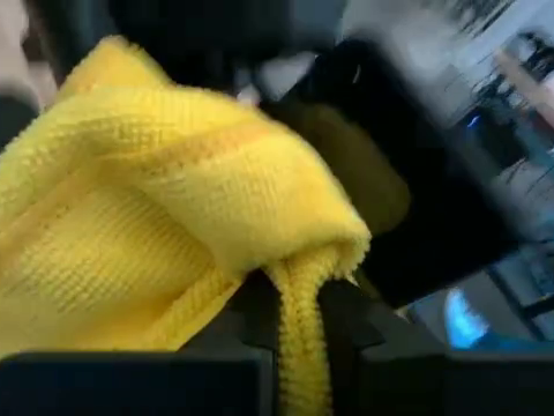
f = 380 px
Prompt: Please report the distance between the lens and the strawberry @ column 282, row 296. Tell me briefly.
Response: I can't see the strawberry here.

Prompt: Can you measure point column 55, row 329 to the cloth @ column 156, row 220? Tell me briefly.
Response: Roughly 4 cm.

